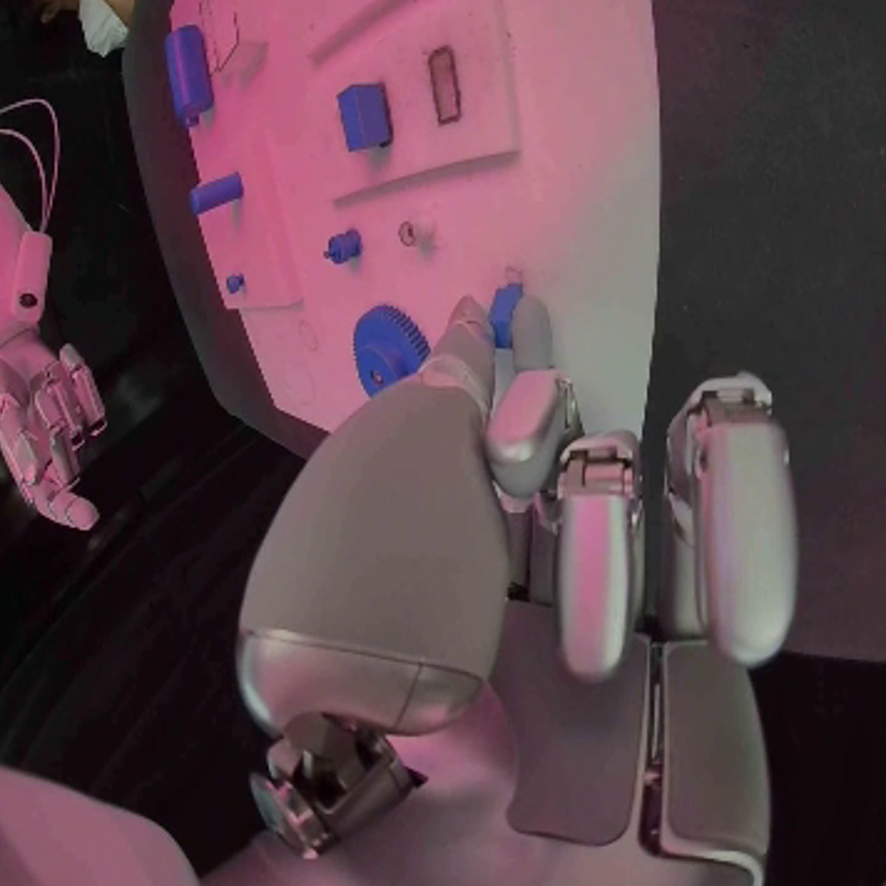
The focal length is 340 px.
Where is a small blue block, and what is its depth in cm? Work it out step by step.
Pixel: (364, 108)
Endpoints: (359, 86), (371, 145)
Size in the image = √((371 - 359)² + (145 - 86)²) = 60 px
Actual size ≈ 2.2 cm
Distance = focal length · actual size / size in the image = 340 · 2.2 / 60 = 12.5 cm
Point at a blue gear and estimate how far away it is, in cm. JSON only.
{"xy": [389, 344], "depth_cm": 18.4}
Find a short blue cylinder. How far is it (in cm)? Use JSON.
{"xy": [222, 190], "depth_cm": 18.2}
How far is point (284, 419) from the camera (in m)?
0.363
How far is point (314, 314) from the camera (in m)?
0.236
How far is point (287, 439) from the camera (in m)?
0.391
